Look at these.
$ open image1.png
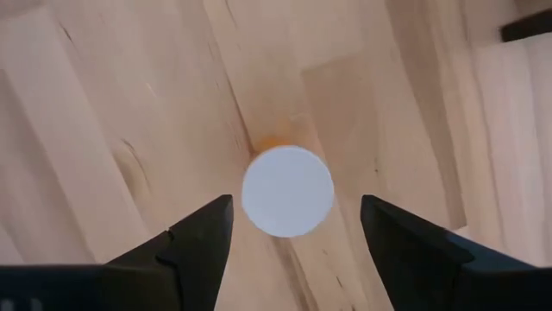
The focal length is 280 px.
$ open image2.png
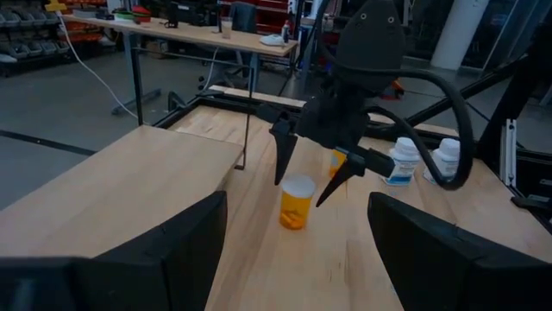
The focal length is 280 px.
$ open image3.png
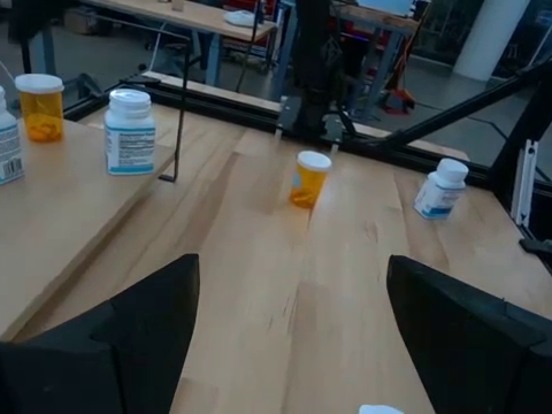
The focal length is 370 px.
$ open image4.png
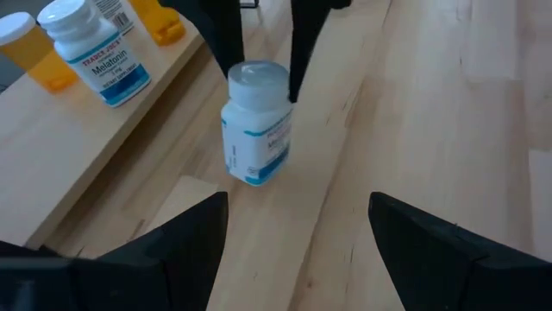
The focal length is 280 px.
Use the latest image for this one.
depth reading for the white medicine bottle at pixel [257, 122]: 180 millimetres
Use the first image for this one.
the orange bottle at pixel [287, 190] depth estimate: 138 millimetres
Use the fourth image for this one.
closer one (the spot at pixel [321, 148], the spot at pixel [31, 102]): the spot at pixel [321, 148]
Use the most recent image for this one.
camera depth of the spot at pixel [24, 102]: 300 millimetres
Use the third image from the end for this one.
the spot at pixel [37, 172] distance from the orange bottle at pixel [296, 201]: 2044 millimetres
